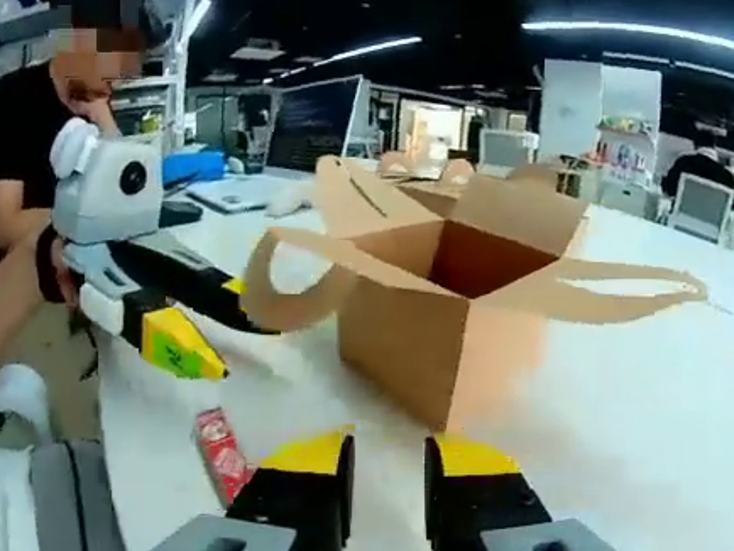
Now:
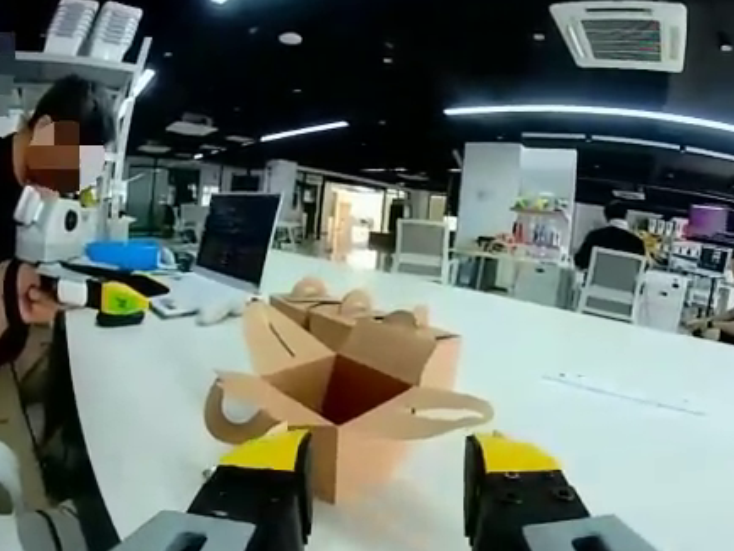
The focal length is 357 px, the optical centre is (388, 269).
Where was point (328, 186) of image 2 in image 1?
[405, 104]
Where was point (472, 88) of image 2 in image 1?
[550, 2]
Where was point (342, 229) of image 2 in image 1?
[420, 147]
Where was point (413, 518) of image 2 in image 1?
[553, 458]
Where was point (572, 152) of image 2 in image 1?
[657, 75]
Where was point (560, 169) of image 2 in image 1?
[645, 91]
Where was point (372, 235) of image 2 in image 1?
[451, 153]
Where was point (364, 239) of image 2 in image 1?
[443, 156]
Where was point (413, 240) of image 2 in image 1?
[498, 151]
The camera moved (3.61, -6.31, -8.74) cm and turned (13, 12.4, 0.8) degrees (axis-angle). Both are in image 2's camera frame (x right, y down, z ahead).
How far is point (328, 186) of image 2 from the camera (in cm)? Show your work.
Match in image 1: (405, 104)
Lens distortion: too large to triangulate
Depth by eye ≈ 530.6 cm
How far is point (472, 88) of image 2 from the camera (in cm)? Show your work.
Match in image 1: (550, 2)
Lens distortion: too large to triangulate
Depth by eye ≈ 357.1 cm
